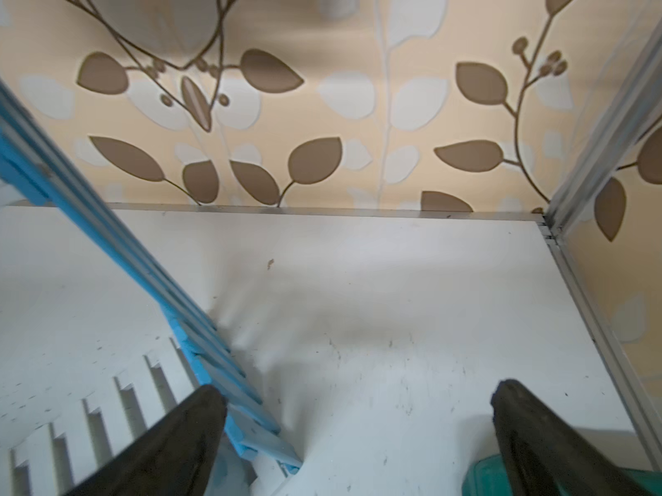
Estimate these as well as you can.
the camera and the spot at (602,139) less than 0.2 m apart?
no
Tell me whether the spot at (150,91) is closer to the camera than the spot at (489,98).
no
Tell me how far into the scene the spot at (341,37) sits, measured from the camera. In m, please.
approx. 0.338 m
